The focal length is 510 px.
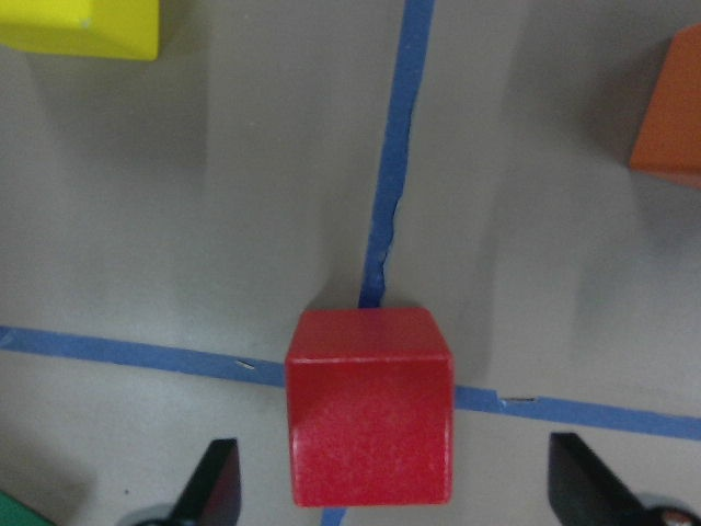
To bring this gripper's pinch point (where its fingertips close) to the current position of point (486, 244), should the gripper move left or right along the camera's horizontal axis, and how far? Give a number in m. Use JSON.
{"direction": "right", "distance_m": 0.037}

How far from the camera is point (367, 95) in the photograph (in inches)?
6.93

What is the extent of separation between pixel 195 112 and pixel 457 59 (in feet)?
0.30

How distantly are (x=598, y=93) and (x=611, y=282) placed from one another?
0.225 feet

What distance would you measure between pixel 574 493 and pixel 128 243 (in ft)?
0.54

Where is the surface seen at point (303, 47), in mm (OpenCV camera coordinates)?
(-18, -72, 173)

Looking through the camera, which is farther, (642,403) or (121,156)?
(642,403)

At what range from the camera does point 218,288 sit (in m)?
0.19

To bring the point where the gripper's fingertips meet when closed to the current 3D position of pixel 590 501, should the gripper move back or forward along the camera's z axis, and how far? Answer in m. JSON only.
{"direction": "back", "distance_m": 0.041}

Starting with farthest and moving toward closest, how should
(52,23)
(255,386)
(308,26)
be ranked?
(255,386), (308,26), (52,23)

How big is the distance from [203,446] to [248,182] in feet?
0.35

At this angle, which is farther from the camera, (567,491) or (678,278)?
(678,278)

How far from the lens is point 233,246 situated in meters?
0.19

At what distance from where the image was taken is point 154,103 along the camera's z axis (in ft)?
0.58

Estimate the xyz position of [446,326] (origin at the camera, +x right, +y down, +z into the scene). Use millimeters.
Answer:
(34, 25, 193)

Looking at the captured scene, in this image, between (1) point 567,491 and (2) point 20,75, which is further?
(2) point 20,75

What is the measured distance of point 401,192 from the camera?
0.18 meters

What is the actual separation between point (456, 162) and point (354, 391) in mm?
88

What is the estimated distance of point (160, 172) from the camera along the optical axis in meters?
0.18

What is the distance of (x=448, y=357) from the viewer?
146 millimetres

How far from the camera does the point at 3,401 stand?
19.9 cm

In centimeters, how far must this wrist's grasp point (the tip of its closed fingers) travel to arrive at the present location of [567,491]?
5.2

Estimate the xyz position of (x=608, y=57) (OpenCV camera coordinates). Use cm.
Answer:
(8.6, -6.9, 17.3)

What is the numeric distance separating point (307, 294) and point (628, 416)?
0.448 ft

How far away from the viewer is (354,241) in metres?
0.19

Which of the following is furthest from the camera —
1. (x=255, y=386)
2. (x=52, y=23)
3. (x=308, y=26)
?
(x=255, y=386)

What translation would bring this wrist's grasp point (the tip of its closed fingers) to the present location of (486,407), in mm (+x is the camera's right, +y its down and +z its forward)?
(40, -2, 40)
